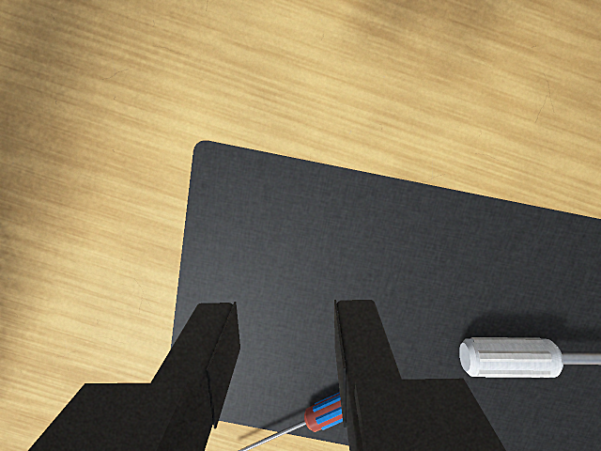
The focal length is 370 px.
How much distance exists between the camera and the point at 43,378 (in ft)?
0.985

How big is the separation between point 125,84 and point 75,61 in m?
0.034

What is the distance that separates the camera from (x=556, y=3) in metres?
0.217

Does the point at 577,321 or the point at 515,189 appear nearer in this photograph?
the point at 515,189

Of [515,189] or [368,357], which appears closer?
[368,357]

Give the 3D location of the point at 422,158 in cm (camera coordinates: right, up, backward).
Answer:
(8.1, 4.5, -24.3)

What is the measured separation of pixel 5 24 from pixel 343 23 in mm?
214

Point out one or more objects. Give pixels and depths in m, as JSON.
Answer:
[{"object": "screwdriver", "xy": [518, 357], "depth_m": 0.249}]

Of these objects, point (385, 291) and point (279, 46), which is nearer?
point (279, 46)

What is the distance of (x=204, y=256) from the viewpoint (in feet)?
0.875

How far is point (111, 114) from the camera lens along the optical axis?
0.800ft

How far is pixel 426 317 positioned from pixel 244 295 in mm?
137

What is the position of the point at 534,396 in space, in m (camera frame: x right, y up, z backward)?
(0.183, -0.134, -0.285)

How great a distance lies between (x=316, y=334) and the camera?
0.916 feet

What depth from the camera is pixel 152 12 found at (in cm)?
22.7

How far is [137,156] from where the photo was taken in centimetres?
25.0

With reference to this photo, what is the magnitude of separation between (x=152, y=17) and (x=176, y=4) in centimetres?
1.7

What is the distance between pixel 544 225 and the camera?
0.250 metres
